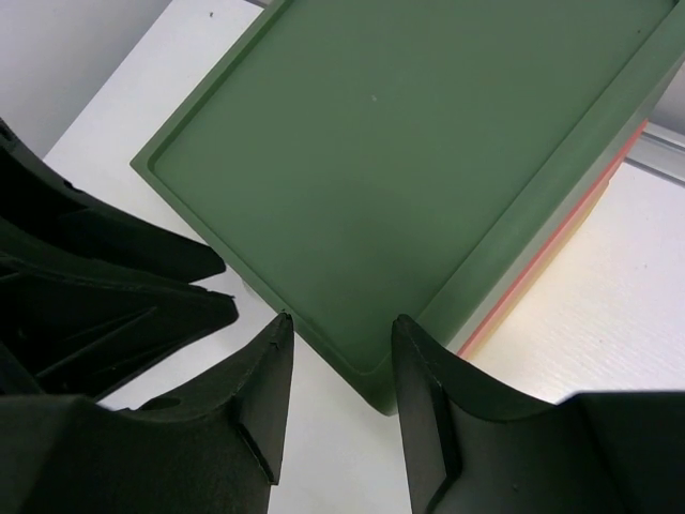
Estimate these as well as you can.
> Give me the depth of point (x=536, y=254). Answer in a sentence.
Along the camera's viewing axis, point (x=536, y=254) is 7.9 inches out.
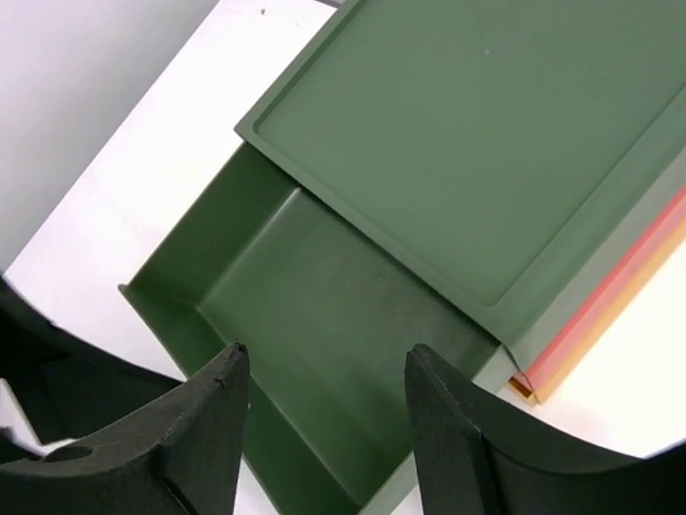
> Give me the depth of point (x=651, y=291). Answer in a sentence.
Along the camera's viewing axis, point (x=651, y=291) is 14.7 inches out.
